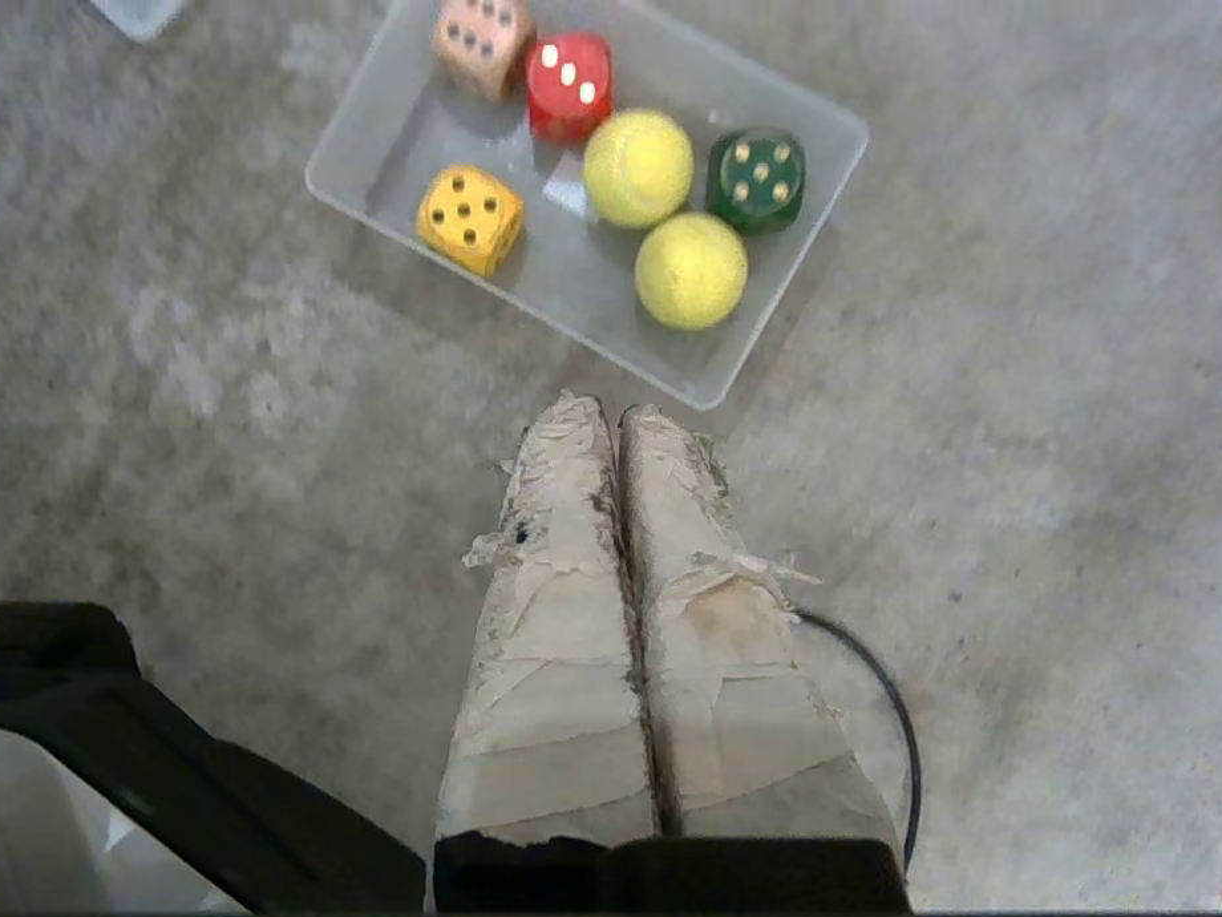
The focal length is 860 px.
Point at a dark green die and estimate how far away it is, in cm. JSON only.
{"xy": [756, 164], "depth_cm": 47.7}
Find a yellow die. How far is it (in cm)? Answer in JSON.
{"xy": [466, 210], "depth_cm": 49.1}
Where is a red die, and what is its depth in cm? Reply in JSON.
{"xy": [567, 68], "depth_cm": 47.8}
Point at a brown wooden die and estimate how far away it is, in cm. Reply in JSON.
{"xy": [478, 48], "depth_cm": 48.2}
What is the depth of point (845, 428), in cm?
53.4
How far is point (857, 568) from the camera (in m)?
0.539
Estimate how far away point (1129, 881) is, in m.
0.549
